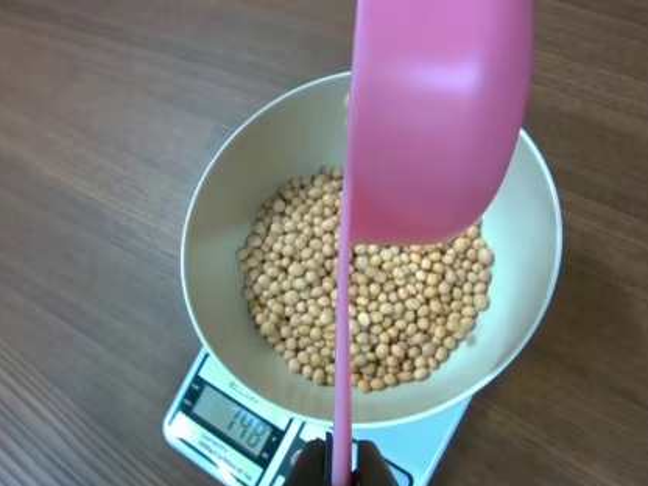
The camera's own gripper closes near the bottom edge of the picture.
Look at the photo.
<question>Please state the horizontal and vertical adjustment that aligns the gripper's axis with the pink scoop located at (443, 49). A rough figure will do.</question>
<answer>2cm to the right / 7cm up</answer>
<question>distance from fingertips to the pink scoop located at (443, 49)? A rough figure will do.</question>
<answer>approx. 8cm</answer>
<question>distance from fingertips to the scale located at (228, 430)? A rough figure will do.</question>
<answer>approx. 22cm</answer>
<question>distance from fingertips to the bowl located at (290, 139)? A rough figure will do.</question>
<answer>approx. 21cm</answer>
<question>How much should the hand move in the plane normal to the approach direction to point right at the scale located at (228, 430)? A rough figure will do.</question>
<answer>7cm to the left / 13cm down</answer>
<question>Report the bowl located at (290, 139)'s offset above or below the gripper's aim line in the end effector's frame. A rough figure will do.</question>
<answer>3cm up</answer>
